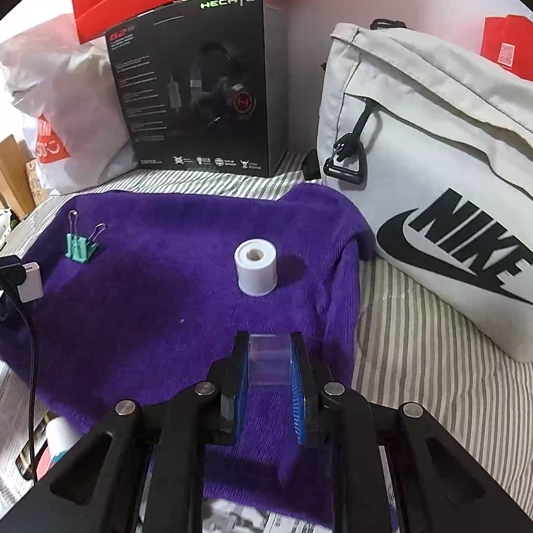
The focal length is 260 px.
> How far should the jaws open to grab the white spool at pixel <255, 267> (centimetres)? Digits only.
2.8
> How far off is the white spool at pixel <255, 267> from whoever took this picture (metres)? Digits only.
0.173
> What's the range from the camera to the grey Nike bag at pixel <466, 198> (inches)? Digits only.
4.9
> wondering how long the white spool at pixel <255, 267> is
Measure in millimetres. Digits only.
42
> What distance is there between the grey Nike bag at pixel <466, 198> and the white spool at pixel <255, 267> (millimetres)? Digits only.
150
